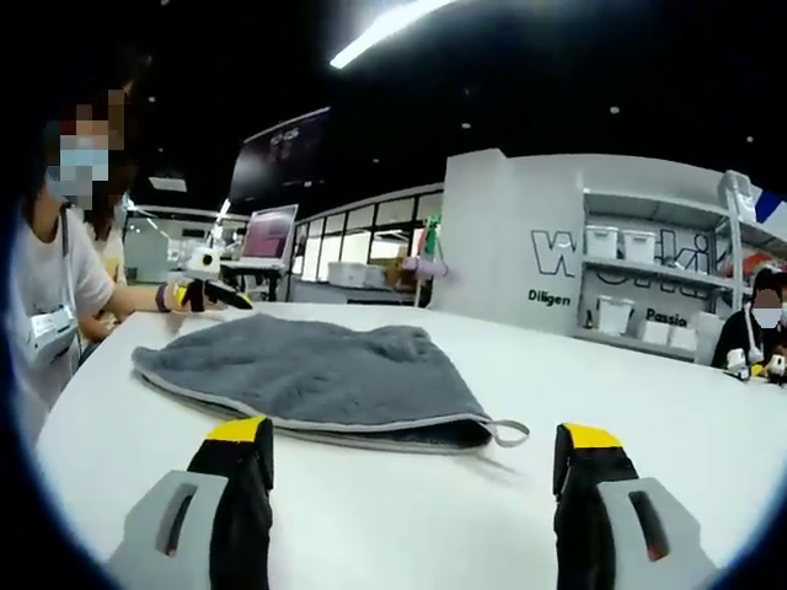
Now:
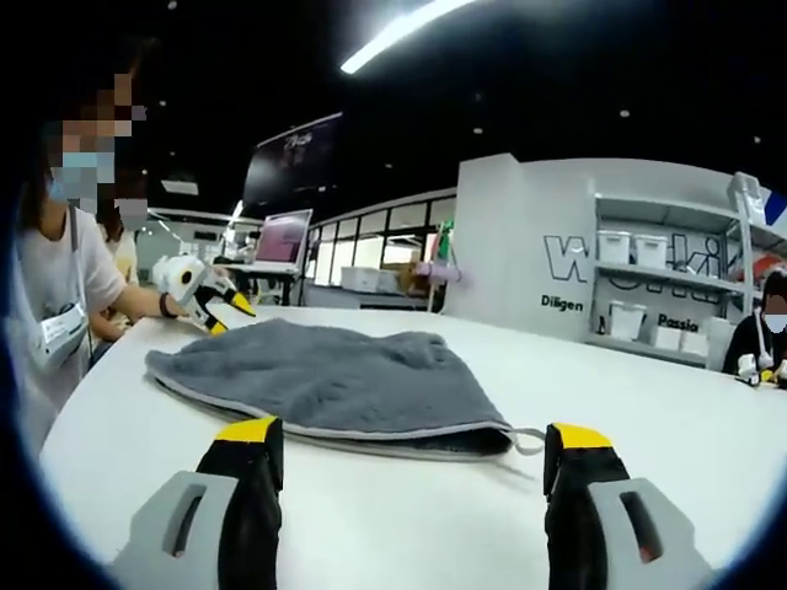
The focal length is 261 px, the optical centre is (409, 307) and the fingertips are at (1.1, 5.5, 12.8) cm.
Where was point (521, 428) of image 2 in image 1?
[500, 420]
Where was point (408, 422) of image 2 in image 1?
[388, 414]
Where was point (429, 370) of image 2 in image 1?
[411, 363]
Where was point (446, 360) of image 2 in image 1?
[429, 353]
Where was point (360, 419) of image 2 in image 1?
[340, 412]
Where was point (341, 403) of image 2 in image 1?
[320, 396]
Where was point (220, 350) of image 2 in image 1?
[204, 346]
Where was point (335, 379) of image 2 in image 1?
[316, 372]
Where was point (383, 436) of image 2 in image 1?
[362, 429]
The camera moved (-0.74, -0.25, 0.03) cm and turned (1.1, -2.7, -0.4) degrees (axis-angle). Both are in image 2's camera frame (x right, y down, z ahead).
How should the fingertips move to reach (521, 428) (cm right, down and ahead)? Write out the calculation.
In image 1: (500, 420)
Lens distortion: too large to triangulate
Depth by eye ≈ 16.1 cm
Right of the camera ≈ 8.0 cm
Down from the camera ≈ 8.7 cm
Offset = (right, down, depth) - fingertips = (8.0, 8.7, 16.1) - (1.1, 5.5, 12.8) = (6.9, 3.2, 3.3) cm
Would closing now pinch that exact spot? no
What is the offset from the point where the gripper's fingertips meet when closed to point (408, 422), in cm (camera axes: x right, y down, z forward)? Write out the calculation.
In image 1: (388, 414)
Lens distortion: small
Corrected for the turn = (388, 414) rotated by (-1.1, 2.7, 0.4) degrees = (399, 419)
Parallax in x = 399 - 408 = -9 px, too small to triangulate
Depth by eye ≈ 18.4 cm
Right of the camera ≈ -0.1 cm
Down from the camera ≈ 8.7 cm
Offset = (right, down, depth) - fingertips = (-0.1, 8.7, 18.4) - (1.1, 5.5, 12.8) = (-1.2, 3.2, 5.6) cm
Would closing now pinch that exact spot? no
